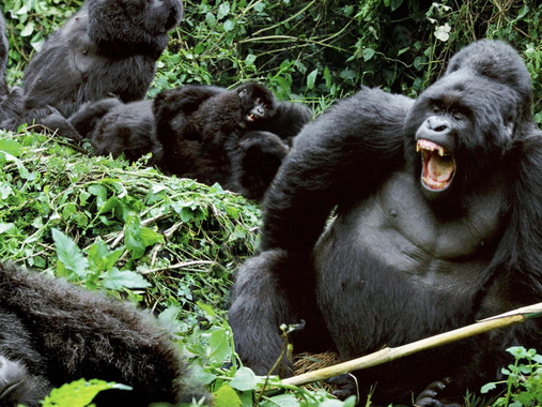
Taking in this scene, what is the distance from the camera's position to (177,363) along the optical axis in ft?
17.0

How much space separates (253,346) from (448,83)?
1.37m

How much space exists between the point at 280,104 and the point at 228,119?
53 centimetres

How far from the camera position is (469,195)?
6793 mm

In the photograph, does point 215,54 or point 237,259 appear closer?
point 237,259

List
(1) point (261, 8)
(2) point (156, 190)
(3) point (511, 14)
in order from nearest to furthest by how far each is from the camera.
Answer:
1. (2) point (156, 190)
2. (3) point (511, 14)
3. (1) point (261, 8)

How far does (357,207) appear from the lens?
733cm

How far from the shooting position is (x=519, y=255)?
648 cm

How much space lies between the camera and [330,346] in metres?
7.44

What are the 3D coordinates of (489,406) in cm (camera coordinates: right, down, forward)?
(84, 78, 629)

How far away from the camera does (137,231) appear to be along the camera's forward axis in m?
7.58

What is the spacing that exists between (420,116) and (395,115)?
0.44 meters

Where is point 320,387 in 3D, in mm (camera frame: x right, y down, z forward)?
(210, 782, 6930)

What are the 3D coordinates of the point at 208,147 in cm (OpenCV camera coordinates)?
(-41, -37, 1073)

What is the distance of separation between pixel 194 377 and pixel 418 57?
23.4ft

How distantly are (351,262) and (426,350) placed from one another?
561mm

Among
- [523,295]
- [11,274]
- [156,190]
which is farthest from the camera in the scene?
[156,190]

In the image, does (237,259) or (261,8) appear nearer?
(237,259)

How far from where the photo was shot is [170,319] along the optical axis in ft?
20.0

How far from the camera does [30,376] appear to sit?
496 cm

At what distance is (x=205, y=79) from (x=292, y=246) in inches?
238

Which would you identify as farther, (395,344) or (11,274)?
(395,344)

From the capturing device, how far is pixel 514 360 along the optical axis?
6438mm
